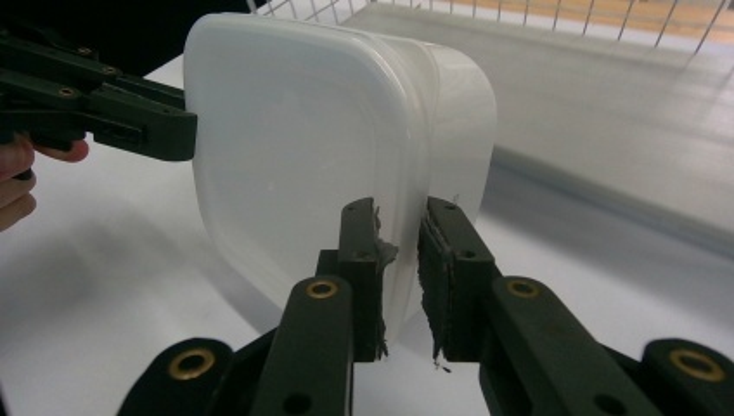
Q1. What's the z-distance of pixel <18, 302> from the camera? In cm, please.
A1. 25.4

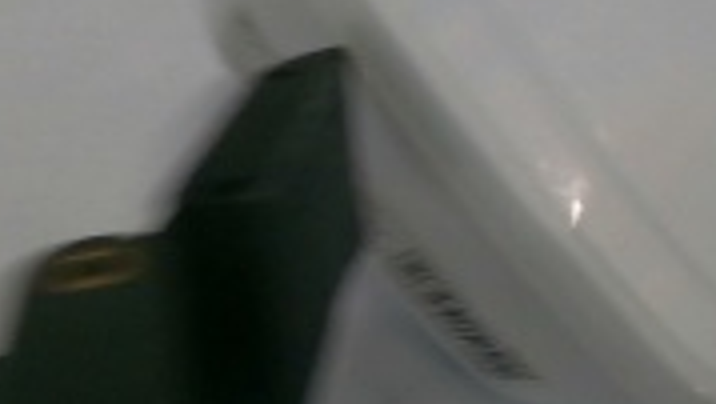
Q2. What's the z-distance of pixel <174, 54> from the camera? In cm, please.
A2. 17.4

